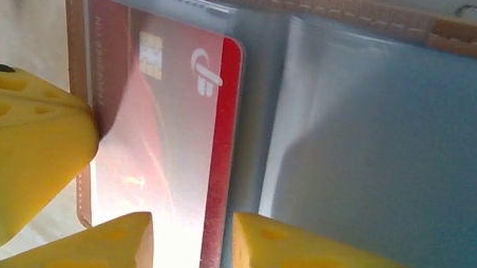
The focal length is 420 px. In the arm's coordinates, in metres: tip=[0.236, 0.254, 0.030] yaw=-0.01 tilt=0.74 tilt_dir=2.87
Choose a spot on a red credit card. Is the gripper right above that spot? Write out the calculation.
Red credit card: at (164, 74)
Where the gripper would land: (229, 207)
Error right in the image ≈ -0.020 m
Error up in the image ≈ 0.031 m
Image right, in the arm's axes = (cos(yaw), sin(yaw)) = (cos(-0.01), sin(-0.01)) = (1.000, -0.010)
Image up, in the arm's axes = (-sin(yaw), cos(yaw)) = (0.010, 1.000)
Move = error right × image right + error up × image up = -0.020 × (1.000, -0.010) + 0.031 × (0.010, 1.000) = (-0.020, 0.031) m
Goal = tip + move = (0.236, 0.254) + (-0.020, 0.031) = (0.216, 0.285) m
Distance to move = √((-0.020)² + 0.031²) = 0.037 m
Lined up (within 0.02 m)? 0.037 ≥ 0.02, so no
